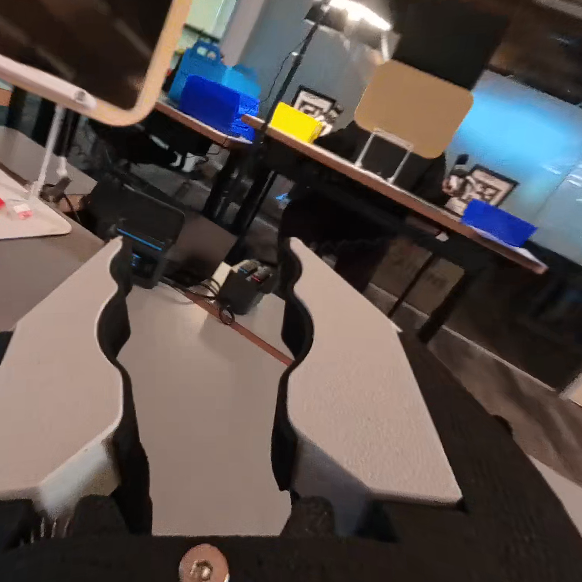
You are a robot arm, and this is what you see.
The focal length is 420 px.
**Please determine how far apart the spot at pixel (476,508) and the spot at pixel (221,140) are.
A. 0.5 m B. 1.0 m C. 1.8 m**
C.

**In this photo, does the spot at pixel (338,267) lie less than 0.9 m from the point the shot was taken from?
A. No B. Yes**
A.

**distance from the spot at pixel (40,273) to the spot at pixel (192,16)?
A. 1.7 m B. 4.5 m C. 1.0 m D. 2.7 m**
B.

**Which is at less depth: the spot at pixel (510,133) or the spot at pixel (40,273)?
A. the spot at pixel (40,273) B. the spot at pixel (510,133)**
A.

